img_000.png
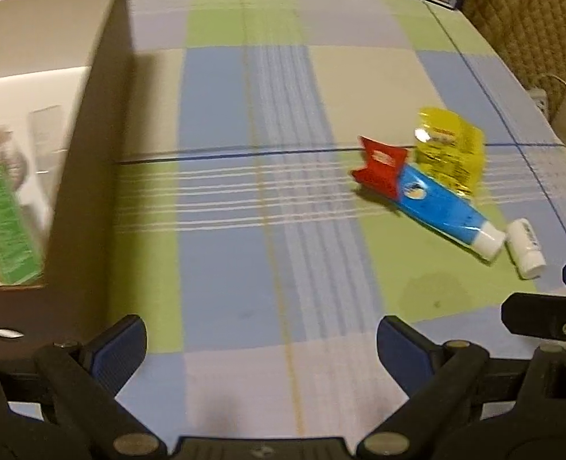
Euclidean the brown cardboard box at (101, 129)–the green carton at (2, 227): 0.10 m.
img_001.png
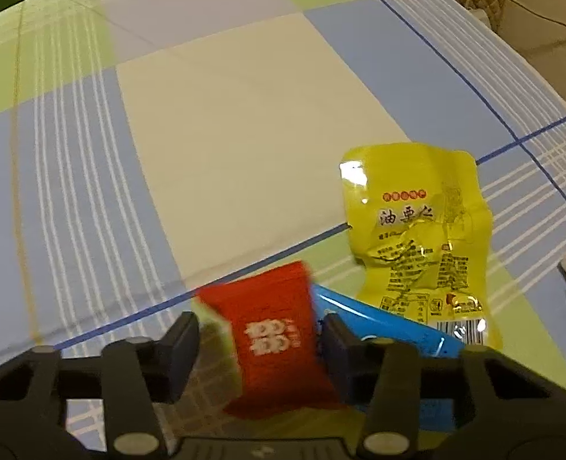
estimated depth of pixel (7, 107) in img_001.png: 0.24 m.
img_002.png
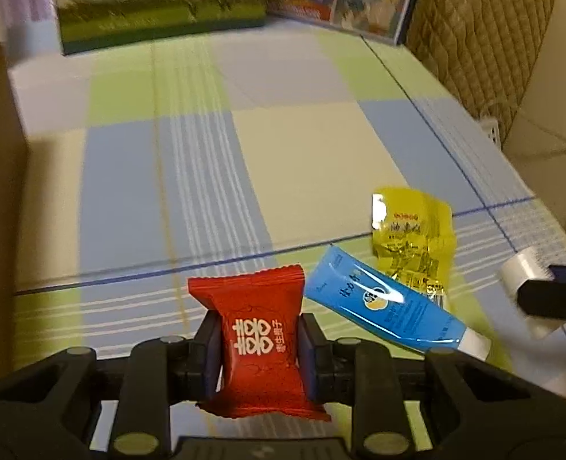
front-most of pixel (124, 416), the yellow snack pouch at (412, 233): Pixel (124, 416).
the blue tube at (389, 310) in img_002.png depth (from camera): 0.29 m.
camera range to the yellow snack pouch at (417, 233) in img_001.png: 0.18 m.
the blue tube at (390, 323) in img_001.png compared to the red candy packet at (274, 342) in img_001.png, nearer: The red candy packet.
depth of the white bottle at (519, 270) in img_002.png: 0.19 m.
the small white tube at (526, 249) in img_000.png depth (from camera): 0.32 m.
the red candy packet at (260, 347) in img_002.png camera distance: 0.14 m.
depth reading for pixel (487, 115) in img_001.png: 0.25 m.
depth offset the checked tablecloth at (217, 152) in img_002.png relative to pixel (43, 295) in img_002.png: 0.11 m.
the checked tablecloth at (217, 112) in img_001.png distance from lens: 0.24 m.
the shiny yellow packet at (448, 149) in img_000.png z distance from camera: 0.37 m.
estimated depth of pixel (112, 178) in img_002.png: 0.34 m.
